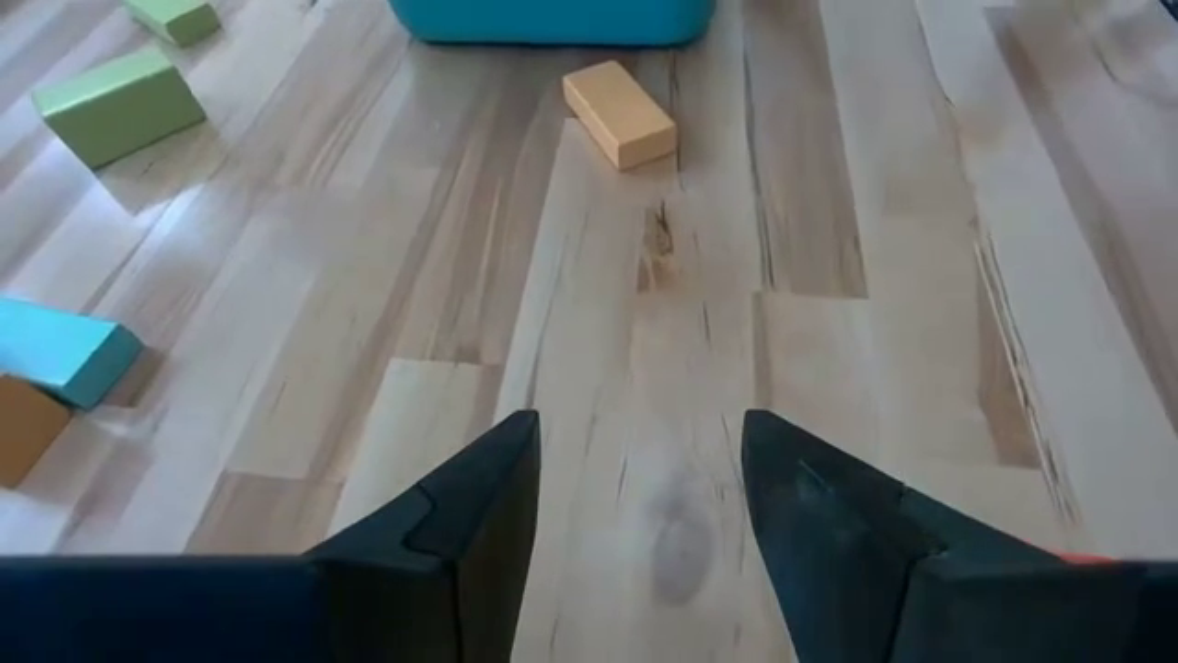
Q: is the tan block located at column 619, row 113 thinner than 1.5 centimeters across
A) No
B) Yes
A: A)
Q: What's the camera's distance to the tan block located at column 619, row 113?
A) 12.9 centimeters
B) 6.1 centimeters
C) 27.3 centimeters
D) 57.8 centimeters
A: C)
